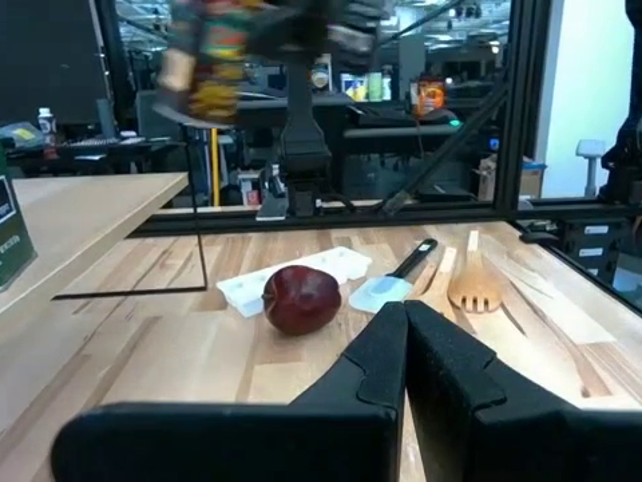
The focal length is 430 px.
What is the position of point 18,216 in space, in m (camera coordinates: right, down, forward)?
(-0.181, -0.015, 0.272)

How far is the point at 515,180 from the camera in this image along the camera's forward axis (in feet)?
2.381

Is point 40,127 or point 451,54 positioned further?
point 451,54

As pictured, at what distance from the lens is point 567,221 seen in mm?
764

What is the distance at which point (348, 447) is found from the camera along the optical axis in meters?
0.035

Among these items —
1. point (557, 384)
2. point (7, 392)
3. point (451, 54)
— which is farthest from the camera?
point (451, 54)

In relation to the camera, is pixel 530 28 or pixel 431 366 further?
pixel 530 28

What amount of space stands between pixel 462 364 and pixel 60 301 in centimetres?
61.3

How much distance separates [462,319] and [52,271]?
1.238 ft

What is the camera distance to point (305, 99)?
70.7cm

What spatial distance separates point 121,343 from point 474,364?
474 millimetres

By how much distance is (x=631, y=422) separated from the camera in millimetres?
32

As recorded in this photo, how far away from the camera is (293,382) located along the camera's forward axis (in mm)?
392

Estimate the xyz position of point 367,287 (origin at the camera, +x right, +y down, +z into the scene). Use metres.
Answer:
(0.058, 0.057, 0.534)

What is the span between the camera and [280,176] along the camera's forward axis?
0.757 m

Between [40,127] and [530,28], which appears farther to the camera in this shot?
[40,127]

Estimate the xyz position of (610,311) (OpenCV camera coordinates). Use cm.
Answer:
(32.5, 7.9, 46.0)

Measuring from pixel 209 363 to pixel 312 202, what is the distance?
16.14 inches

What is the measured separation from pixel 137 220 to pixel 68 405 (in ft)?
0.556

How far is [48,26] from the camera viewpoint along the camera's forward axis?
9.750ft

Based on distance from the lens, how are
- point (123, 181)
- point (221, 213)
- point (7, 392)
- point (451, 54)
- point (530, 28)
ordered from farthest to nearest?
point (451, 54), point (221, 213), point (530, 28), point (123, 181), point (7, 392)

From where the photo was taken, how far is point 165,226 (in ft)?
2.591

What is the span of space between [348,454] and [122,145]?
85.42 inches
